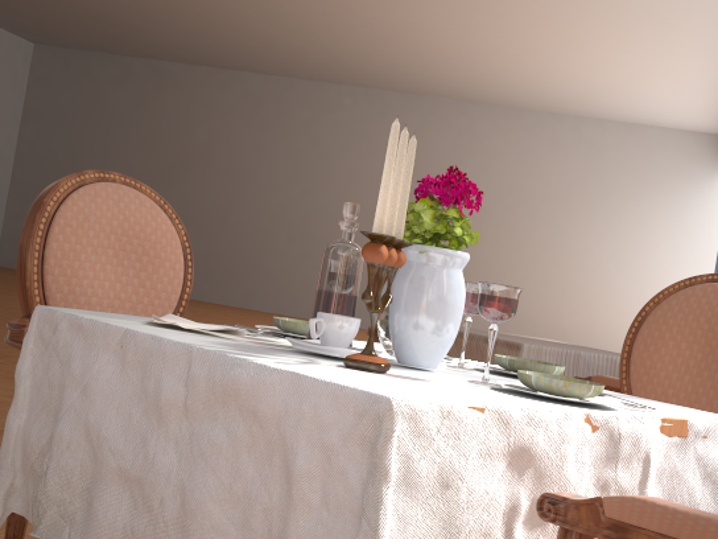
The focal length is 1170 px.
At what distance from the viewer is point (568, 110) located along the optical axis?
60.7 feet

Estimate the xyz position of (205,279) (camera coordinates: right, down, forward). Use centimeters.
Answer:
(-262, 17, 2019)

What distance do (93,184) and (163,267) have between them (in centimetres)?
22

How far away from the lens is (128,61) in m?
20.7

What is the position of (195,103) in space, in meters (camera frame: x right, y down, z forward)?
(-2.81, -2.86, 20.37)

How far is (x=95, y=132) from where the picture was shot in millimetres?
20767

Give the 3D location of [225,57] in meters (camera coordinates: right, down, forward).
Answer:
(-2.17, -3.44, 19.10)

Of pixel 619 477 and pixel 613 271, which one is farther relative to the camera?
pixel 613 271

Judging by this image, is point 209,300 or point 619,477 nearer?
point 619,477

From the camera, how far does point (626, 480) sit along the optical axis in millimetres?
1508

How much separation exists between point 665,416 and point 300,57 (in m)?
16.8

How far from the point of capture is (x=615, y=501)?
1.17 m

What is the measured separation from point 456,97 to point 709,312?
55.7 ft

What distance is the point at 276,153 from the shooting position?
2000 centimetres

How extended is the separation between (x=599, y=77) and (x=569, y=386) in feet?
48.0

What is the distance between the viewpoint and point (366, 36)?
1555 cm

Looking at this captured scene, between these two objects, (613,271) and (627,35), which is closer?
(627,35)

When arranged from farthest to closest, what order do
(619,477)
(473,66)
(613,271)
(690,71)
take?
(613,271)
(473,66)
(690,71)
(619,477)

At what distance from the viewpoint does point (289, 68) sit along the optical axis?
19048 mm

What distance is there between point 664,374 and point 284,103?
1797 centimetres

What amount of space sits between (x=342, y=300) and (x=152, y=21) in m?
16.1

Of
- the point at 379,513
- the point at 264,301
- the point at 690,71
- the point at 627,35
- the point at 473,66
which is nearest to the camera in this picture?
the point at 379,513

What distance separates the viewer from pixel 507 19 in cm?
1326
